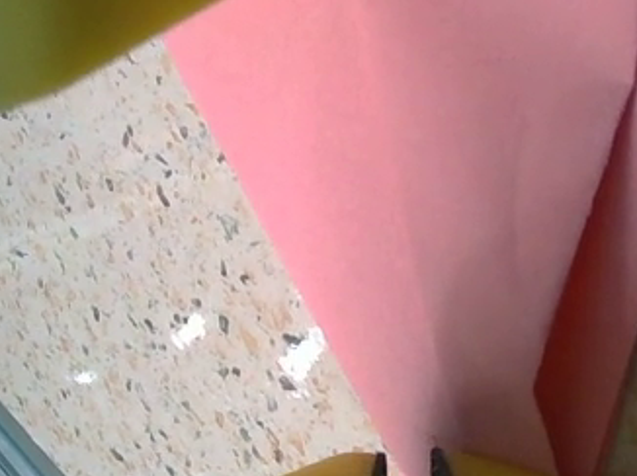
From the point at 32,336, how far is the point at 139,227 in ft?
0.245

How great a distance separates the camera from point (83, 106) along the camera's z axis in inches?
5.41

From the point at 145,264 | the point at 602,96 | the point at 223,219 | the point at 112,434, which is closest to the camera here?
the point at 602,96

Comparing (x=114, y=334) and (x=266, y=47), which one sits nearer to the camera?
(x=266, y=47)

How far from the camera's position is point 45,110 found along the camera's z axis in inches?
5.85

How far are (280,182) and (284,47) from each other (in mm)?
18

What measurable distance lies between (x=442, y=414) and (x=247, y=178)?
0.132 ft

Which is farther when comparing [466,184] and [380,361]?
[380,361]

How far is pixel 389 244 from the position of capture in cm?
8.8

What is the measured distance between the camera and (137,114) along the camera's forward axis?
0.124 m

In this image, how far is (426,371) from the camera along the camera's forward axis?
9.0cm

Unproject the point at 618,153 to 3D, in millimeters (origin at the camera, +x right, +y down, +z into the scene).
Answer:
(27, -8, 65)

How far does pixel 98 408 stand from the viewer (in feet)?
0.587

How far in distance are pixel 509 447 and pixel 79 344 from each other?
11.6 centimetres

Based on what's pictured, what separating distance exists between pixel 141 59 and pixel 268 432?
6.2 centimetres

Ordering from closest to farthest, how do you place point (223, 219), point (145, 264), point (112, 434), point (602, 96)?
point (602, 96) < point (223, 219) < point (145, 264) < point (112, 434)

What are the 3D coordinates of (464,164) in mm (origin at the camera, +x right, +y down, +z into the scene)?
(15, -7, 76)

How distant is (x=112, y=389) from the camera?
0.169m

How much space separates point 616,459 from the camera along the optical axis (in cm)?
7.7

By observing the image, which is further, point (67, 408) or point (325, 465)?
point (67, 408)

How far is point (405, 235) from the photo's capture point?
8.5cm

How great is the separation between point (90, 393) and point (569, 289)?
0.437 feet

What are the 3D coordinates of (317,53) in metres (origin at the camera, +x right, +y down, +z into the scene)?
(0.000, -0.021, 0.087)
